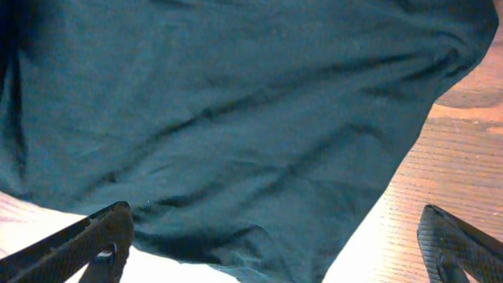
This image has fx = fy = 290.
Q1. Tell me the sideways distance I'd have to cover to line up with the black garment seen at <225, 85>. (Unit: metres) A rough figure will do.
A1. 0.04 metres left

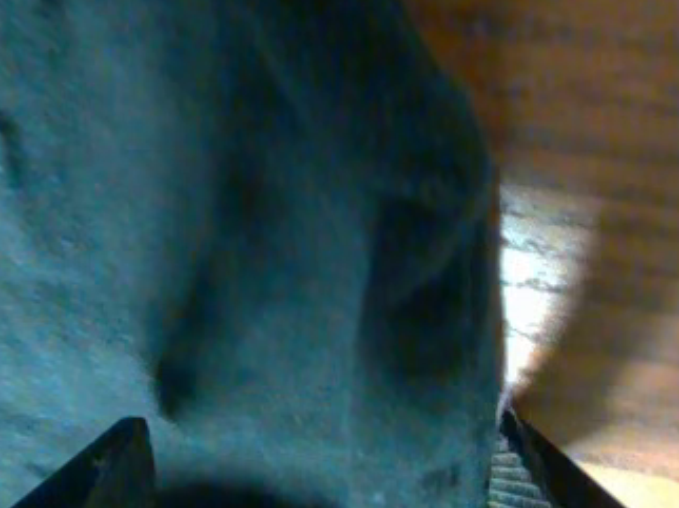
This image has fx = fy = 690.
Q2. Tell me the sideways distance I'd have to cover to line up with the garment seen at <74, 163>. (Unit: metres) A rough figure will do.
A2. 0.03 metres left

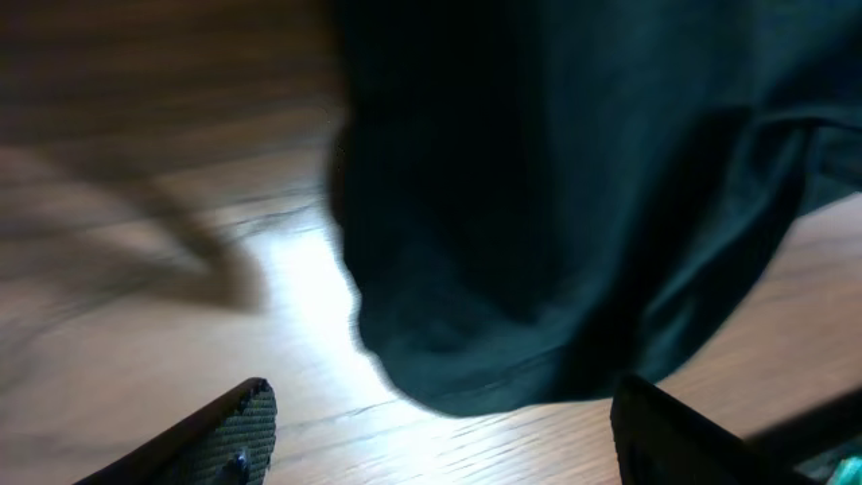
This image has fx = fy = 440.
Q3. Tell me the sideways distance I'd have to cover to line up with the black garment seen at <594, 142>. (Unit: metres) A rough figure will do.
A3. 0.04 metres right

